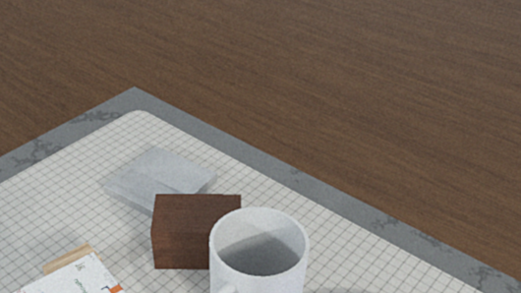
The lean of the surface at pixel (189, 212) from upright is 90°.
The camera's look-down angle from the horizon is 37°.
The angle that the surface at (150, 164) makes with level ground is 0°.
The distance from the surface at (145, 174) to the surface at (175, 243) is 13.6 cm.
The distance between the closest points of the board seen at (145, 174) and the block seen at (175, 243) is 0.6 cm.
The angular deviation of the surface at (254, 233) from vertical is 0°.
